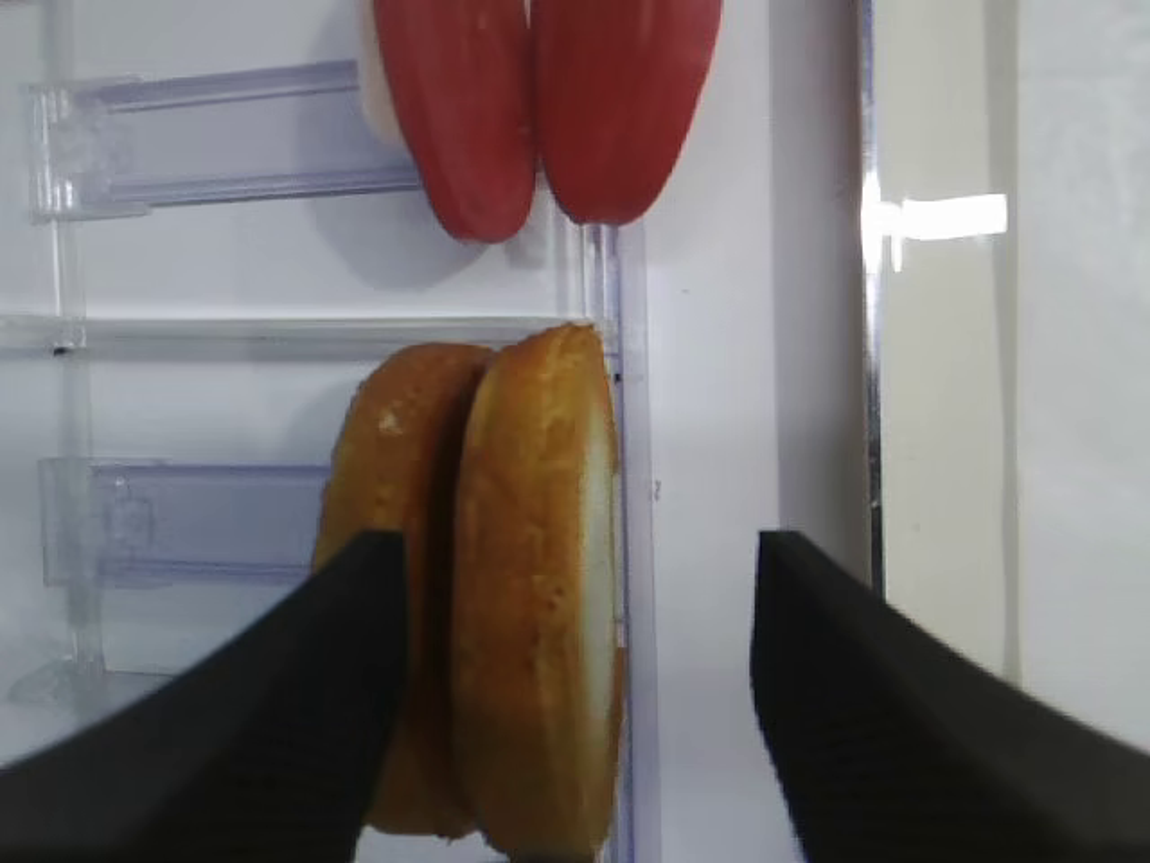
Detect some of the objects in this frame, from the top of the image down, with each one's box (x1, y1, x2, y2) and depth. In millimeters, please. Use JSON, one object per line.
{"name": "clear plastic tray", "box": [0, 0, 658, 861], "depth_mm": 259}
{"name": "red sausage", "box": [374, 0, 537, 243], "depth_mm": 171}
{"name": "red sausage", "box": [530, 0, 722, 225], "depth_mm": 169}
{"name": "orange bread roll", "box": [451, 325, 624, 861], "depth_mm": 124}
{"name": "orange bread roll", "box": [313, 345, 492, 838], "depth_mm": 145}

